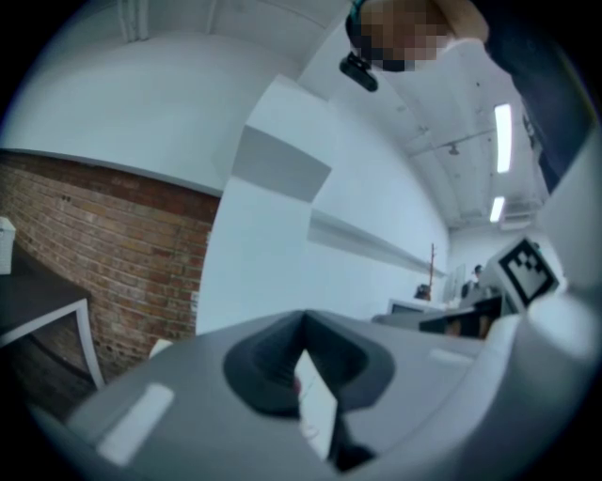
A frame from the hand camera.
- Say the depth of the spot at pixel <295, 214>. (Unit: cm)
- ~65.6 centimeters.
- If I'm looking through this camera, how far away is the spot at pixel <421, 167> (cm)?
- ~200.9 centimeters.
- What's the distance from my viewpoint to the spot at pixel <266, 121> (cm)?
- ~44.7 centimeters.
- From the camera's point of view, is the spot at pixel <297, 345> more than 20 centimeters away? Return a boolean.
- False
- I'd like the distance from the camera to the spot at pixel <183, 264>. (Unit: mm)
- ~559 millimeters.
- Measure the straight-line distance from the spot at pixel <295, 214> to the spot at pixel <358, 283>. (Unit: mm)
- ~845 millimeters.
